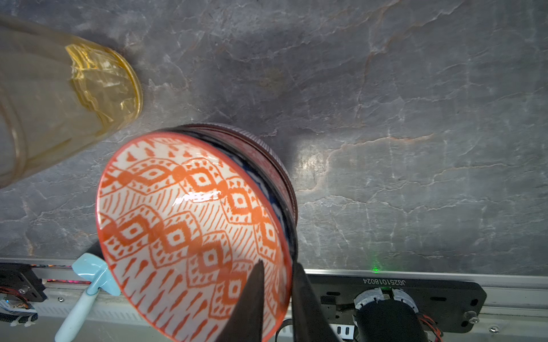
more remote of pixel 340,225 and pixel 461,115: pixel 340,225
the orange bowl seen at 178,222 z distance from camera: 14.5 centimetres
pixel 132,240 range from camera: 12.6 centimetres
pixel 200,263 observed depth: 14.5 centimetres
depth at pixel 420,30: 12.7 centimetres
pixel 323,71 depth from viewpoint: 14.3 centimetres
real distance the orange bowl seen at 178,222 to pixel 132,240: 2.8 centimetres
